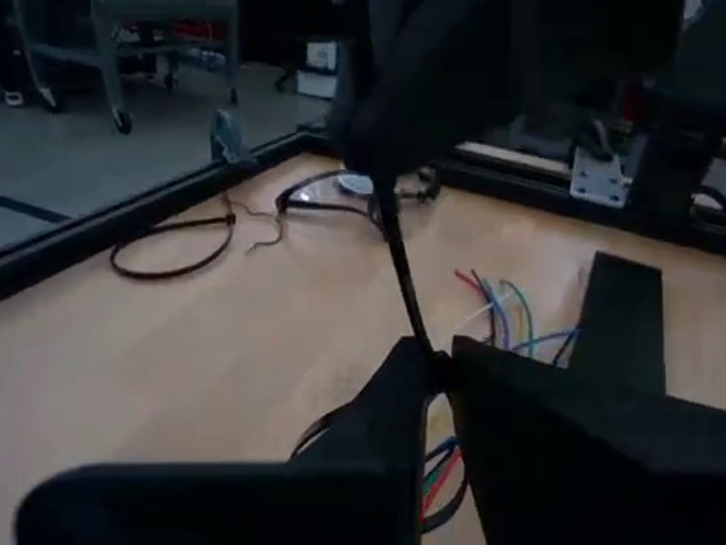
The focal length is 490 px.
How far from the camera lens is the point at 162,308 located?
284mm

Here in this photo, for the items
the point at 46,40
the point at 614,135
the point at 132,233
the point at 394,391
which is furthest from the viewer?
the point at 46,40

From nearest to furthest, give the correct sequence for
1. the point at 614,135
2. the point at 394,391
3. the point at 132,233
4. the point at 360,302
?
the point at 394,391 < the point at 360,302 < the point at 132,233 < the point at 614,135

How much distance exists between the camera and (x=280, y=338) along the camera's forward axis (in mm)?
270

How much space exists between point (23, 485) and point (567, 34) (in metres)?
0.226

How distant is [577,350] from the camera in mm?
269

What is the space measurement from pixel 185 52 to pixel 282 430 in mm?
4131

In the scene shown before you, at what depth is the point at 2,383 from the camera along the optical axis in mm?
227

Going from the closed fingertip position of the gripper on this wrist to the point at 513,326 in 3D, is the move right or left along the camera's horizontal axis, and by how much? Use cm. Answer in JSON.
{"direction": "right", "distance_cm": 7.5}

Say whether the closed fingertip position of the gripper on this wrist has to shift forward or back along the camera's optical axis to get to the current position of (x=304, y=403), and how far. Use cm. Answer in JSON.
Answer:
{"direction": "forward", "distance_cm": 12.2}

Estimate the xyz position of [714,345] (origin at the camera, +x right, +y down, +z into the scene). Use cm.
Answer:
(22.4, 4.7, 29.4)

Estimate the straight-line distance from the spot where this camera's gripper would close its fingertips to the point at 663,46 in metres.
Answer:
0.090

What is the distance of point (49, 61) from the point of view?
319.4cm

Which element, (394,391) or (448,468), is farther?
(448,468)

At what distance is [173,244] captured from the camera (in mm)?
345

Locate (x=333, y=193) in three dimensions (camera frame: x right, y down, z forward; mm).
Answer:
(-25, -70, 436)

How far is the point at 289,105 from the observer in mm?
3800

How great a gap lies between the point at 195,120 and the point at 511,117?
3.574m

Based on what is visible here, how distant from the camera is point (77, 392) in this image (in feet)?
0.740

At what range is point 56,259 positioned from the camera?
0.303 metres

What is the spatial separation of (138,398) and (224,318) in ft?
0.220

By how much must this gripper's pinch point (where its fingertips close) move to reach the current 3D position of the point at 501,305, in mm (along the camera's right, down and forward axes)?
(73, 1, 206)

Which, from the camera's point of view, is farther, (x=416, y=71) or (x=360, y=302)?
(x=360, y=302)

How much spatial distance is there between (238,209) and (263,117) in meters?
3.247

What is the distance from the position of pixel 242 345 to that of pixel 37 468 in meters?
0.099

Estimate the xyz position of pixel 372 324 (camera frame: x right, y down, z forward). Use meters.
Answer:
(0.006, 0.030, 0.285)

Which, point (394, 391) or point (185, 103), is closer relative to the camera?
point (394, 391)
